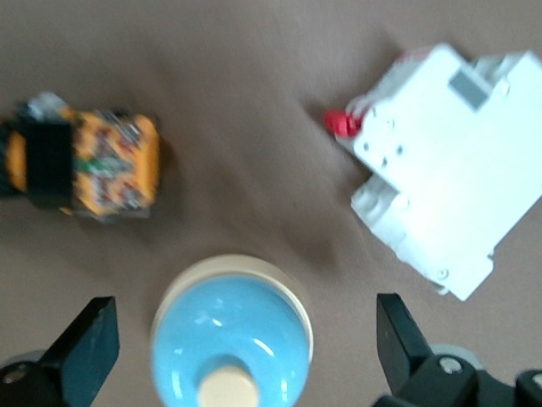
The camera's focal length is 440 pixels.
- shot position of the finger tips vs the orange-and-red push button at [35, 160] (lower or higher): lower
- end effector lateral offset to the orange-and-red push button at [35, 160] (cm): 6.7 left
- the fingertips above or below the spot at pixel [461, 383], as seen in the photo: above
